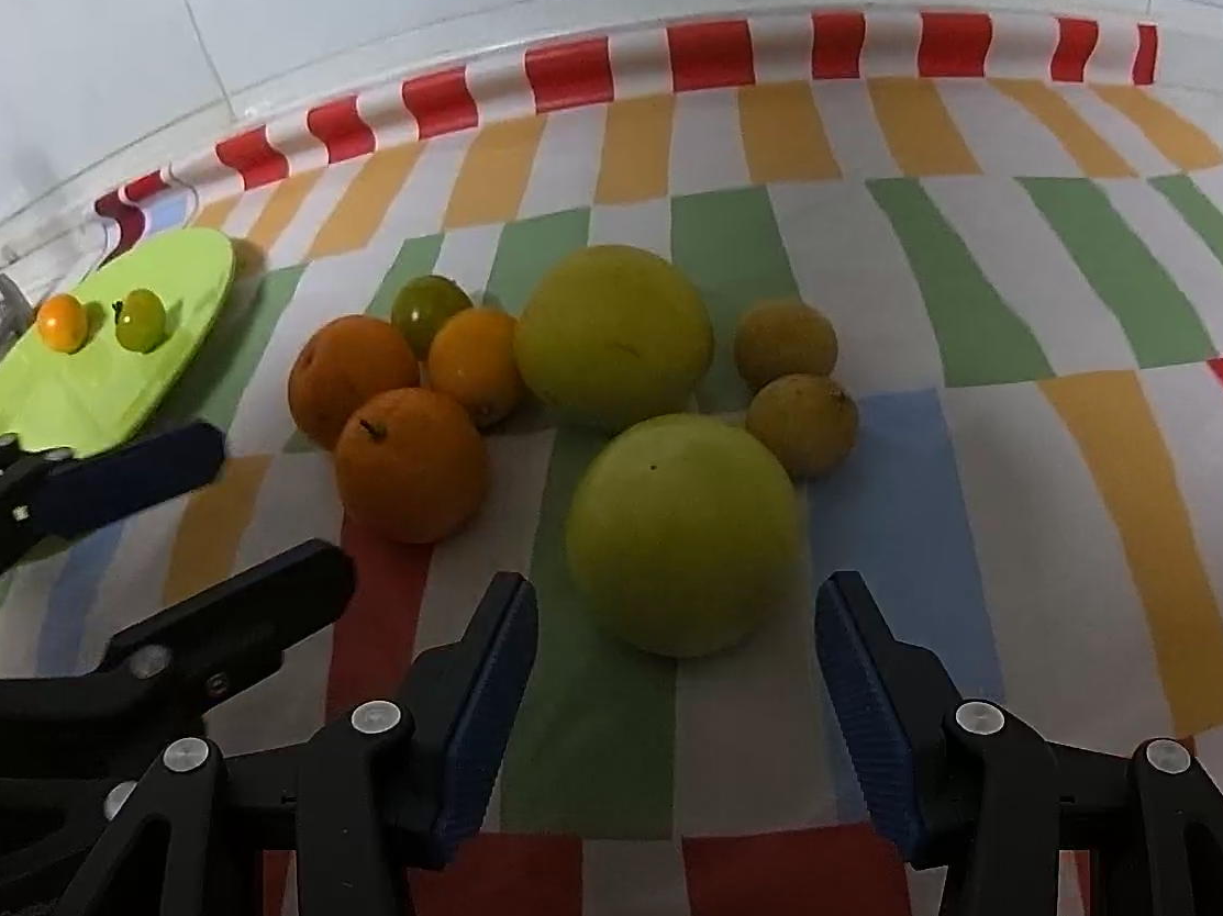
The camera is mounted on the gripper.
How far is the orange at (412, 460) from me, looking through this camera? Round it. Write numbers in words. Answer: Fifteen centimetres
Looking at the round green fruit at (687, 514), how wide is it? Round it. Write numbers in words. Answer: Five centimetres
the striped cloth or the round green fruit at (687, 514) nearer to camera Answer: The round green fruit
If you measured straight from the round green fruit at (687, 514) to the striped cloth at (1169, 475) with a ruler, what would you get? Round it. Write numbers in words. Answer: Fourteen centimetres
